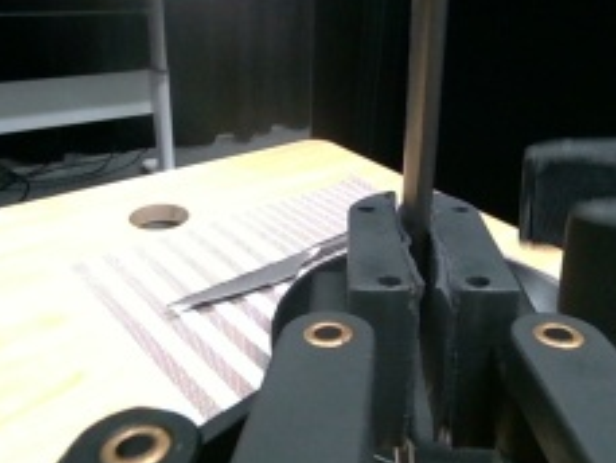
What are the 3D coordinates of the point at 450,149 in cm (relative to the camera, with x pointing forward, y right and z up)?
(152.8, 38.1, 21.9)

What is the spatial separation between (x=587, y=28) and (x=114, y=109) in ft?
4.70

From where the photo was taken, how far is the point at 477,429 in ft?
0.27

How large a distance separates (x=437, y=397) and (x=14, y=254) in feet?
1.41

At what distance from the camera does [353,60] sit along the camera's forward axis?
1.52 metres

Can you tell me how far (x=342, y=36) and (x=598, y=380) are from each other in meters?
1.51

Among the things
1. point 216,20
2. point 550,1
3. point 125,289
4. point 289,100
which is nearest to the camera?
point 125,289

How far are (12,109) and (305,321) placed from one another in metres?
1.90

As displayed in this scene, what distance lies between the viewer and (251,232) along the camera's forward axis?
49.4 cm

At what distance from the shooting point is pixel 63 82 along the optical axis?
1.80m

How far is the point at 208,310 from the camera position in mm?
396

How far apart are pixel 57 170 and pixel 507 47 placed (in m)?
1.58

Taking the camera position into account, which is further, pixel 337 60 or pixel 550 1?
pixel 337 60

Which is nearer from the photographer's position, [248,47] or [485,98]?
[485,98]

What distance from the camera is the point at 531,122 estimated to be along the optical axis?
130.7 cm

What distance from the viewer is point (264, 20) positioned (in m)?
2.37

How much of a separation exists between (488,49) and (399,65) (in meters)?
0.25

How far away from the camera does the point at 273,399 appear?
2.42 inches

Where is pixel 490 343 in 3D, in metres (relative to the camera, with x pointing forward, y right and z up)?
(0.078, 0.025, -0.015)

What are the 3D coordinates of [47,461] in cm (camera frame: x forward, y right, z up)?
(28.9, -12.3, -10.9)

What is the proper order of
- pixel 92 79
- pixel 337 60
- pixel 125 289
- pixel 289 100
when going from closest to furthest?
pixel 125 289 < pixel 337 60 < pixel 92 79 < pixel 289 100

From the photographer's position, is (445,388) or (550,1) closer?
(445,388)

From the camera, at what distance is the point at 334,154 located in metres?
0.66
